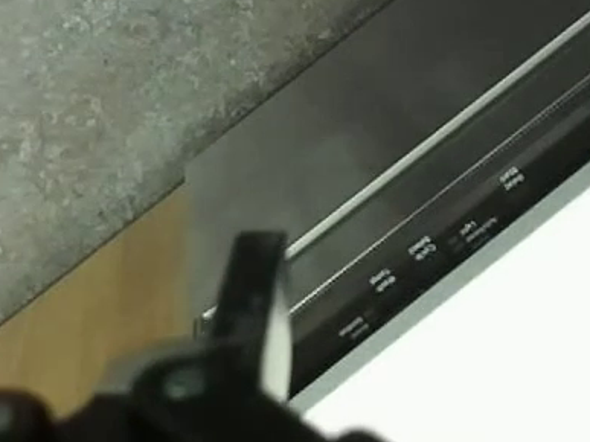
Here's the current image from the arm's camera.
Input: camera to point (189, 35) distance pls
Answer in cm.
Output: 140.8 cm
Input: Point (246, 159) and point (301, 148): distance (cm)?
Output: 13.6 cm
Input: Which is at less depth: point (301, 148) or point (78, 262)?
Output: point (301, 148)
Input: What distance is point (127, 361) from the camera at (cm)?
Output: 91.2 cm
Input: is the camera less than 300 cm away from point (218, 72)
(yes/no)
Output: yes
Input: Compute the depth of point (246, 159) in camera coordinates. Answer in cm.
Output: 114.4 cm
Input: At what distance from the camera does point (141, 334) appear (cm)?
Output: 94.0 cm
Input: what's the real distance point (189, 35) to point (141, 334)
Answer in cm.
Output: 57.1 cm
